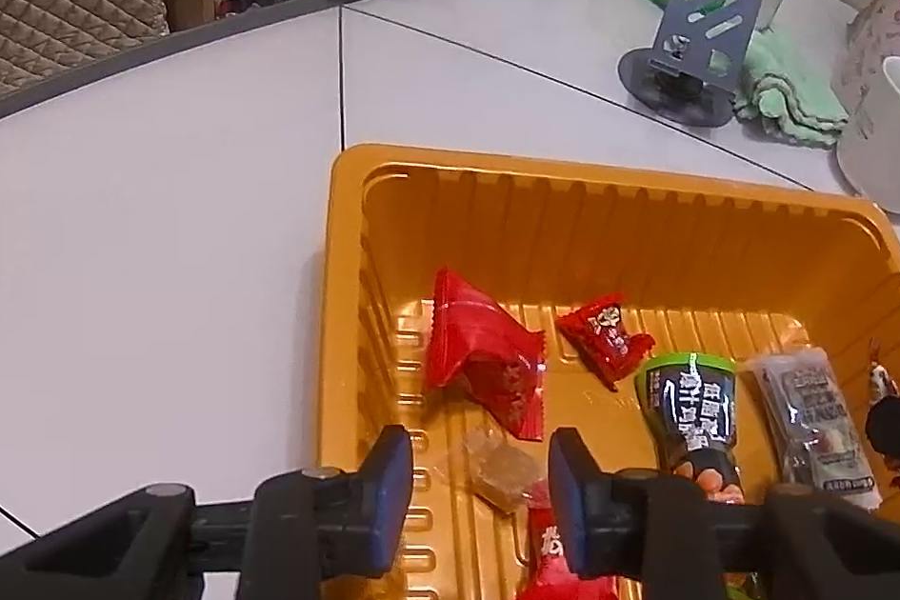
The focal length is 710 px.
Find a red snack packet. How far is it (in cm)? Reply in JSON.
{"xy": [594, 326], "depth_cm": 31.0}
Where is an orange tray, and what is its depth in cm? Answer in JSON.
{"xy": [731, 270], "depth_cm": 33.8}
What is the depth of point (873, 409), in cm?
19.9
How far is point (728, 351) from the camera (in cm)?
33.8
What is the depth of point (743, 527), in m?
0.092
